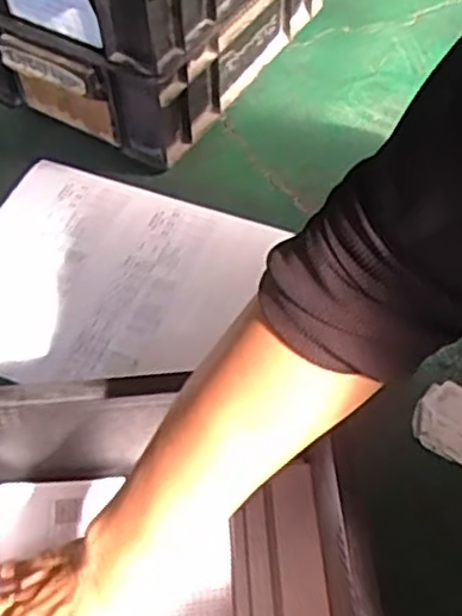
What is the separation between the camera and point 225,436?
1.132ft

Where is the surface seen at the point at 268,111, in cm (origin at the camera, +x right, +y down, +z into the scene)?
(4.0, -20.8, 77.4)

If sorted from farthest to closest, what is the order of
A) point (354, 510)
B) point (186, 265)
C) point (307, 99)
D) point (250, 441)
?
1. point (307, 99)
2. point (186, 265)
3. point (354, 510)
4. point (250, 441)

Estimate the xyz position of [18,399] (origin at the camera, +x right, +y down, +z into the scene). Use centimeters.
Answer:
(-12.6, 5.3, 46.9)

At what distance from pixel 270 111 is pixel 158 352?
0.31 m

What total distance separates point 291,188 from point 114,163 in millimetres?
173

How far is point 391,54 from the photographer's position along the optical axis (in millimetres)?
834

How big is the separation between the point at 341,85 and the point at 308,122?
0.07 meters

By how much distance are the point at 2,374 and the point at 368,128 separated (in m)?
0.43

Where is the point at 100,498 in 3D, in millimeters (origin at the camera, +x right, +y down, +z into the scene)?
(-87, 127, 538)

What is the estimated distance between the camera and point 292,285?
0.31 m

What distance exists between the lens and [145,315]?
2.076 feet

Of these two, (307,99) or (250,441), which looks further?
(307,99)

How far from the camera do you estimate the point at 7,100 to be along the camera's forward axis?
0.78 meters

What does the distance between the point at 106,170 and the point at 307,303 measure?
471mm

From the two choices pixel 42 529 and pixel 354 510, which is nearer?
pixel 354 510

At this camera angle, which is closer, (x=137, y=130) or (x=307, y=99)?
(x=137, y=130)

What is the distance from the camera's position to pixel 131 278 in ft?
2.17

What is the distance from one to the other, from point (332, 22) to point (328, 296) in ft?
2.18

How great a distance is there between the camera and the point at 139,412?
0.48 m

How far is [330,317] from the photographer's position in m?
0.30

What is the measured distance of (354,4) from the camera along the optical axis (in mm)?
902

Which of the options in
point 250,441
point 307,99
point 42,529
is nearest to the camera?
point 250,441
